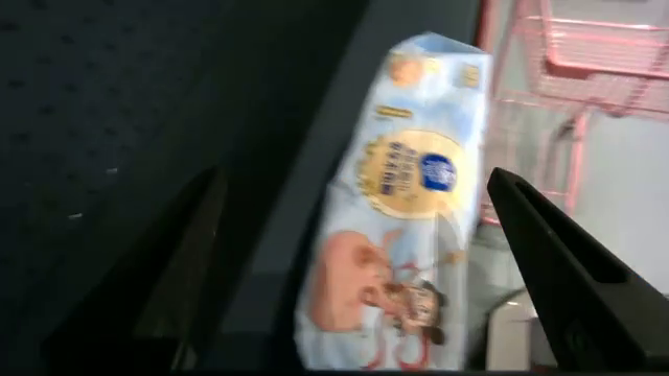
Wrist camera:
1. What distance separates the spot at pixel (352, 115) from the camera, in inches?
13.6 inches, roughly.
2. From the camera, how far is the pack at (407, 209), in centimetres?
Roughly 16.0 centimetres from the viewpoint.
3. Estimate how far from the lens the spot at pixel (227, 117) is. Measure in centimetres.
The depth is 36.4 centimetres.
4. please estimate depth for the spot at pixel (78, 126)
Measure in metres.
I'd say 0.295 metres.
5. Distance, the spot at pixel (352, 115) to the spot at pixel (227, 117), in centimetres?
13.3 centimetres or so.
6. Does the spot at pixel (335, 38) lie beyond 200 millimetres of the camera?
Yes
